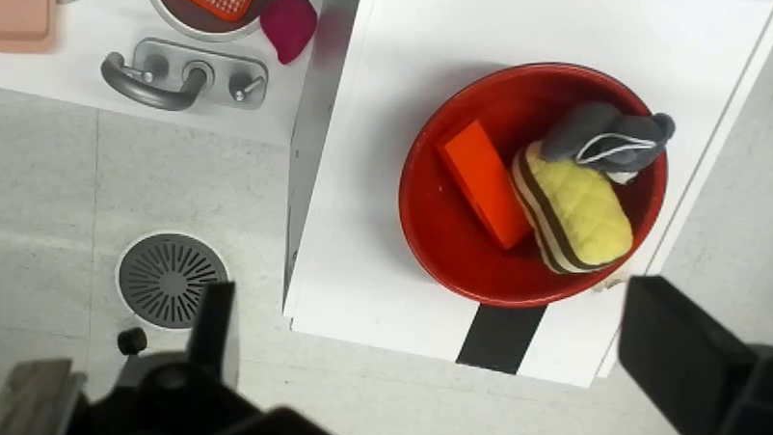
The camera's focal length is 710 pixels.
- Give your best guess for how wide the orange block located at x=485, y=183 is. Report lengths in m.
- Roughly 0.03 meters.
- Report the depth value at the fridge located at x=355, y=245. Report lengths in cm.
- Maybe 51 centimeters.
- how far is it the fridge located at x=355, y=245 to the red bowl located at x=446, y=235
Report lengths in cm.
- Somewhere around 7 centimeters.
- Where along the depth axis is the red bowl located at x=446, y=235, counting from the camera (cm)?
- 49 centimeters from the camera.
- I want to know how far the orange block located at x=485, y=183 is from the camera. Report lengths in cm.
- The depth is 46 centimeters.
